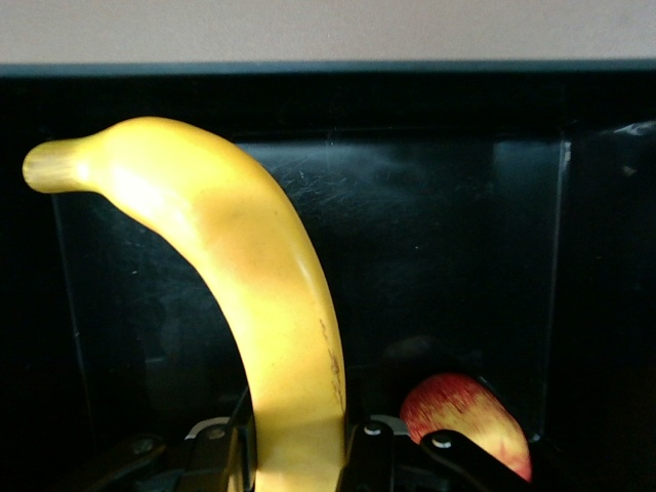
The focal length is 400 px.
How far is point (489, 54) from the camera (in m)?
0.229
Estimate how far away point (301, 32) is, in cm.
21.8
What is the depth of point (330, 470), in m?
0.129
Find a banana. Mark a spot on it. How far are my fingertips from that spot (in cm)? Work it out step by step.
Where the fingertips would meet: pixel (306, 400), depth ≈ 16.4 cm
Banana: pixel (251, 296), depth ≈ 12.1 cm
Ahead = object depth - fingertip depth = 12.1 - 16.4 = -4.3 cm
Right of the fingertips ≈ -1.4 cm
Down from the fingertips ≈ -4.8 cm
Straight-line distance = sqrt(ahead^2 + right^2 + down^2) = sqrt((-4.3)^2 + (-1.4)^2 + (-4.8)^2) = 6.6 cm
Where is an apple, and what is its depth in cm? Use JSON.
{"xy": [466, 415], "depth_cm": 21.4}
